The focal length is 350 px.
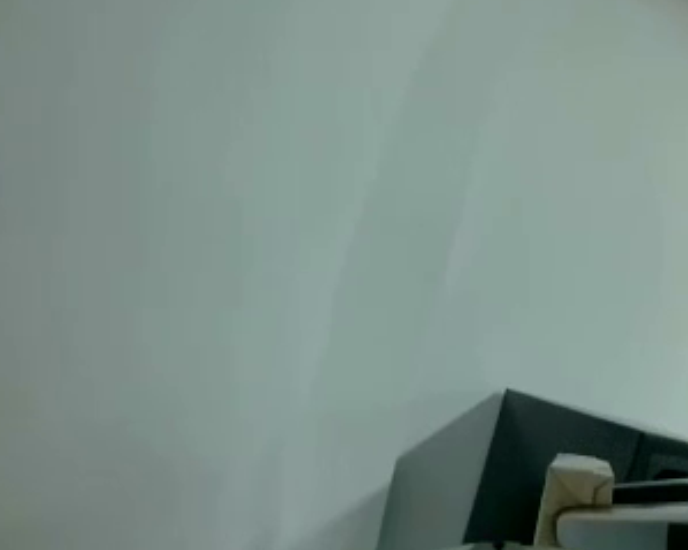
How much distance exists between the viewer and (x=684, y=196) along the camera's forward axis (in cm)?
58.5

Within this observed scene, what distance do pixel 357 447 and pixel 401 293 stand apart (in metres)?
0.242

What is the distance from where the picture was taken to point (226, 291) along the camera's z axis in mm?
528

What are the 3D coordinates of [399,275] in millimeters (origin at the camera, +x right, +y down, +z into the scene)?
(81, -1, 535)

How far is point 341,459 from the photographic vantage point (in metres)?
0.485

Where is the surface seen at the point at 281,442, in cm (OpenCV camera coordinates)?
(-10.3, 23.4, 48.9)

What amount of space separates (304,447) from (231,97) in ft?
1.750

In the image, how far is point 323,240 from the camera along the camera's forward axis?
1.771 feet

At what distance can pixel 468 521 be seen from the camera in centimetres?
50.1

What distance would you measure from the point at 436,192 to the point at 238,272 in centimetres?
31.8

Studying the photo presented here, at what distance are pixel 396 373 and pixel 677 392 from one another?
26.07 inches

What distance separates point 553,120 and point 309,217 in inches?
20.47

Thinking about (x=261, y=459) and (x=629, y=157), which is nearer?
(x=261, y=459)

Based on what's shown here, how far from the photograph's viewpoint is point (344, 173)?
55.5cm

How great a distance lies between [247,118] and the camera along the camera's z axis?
1.851ft

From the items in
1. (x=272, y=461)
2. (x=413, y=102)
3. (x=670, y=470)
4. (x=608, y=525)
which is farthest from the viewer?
(x=413, y=102)

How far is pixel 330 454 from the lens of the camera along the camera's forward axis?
0.487 metres

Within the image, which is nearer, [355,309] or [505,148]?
[355,309]

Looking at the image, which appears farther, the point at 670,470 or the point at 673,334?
the point at 673,334

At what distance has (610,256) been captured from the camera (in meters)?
0.573

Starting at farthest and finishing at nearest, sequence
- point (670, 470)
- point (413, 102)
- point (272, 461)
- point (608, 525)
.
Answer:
point (413, 102) → point (272, 461) → point (670, 470) → point (608, 525)

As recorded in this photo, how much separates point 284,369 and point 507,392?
373 millimetres

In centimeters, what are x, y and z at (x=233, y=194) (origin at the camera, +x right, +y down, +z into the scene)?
(-16.0, -11.7, 54.8)
